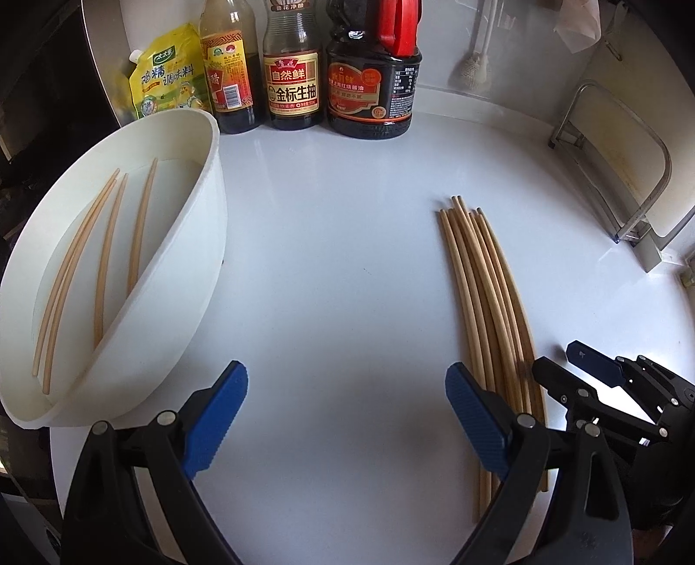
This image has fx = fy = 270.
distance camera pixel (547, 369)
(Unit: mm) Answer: 127 millimetres from the camera.
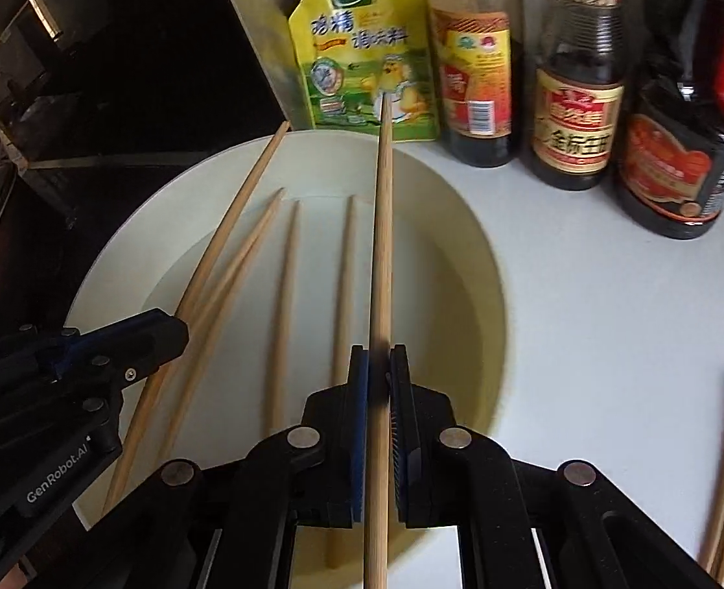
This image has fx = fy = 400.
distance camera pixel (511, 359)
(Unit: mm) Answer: 147 millimetres from the camera.
